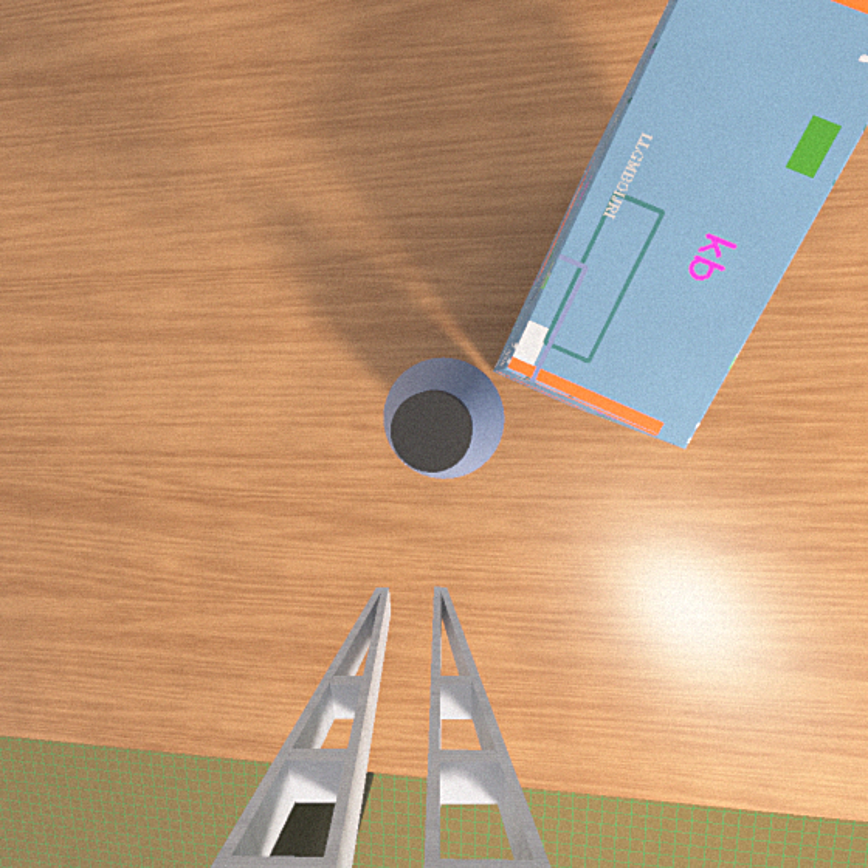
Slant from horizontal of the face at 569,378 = 0°
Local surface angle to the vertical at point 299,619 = 90°
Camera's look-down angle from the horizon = 79°
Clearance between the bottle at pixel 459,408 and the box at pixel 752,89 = 5mm
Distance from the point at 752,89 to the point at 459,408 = 115mm
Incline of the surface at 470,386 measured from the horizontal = 62°
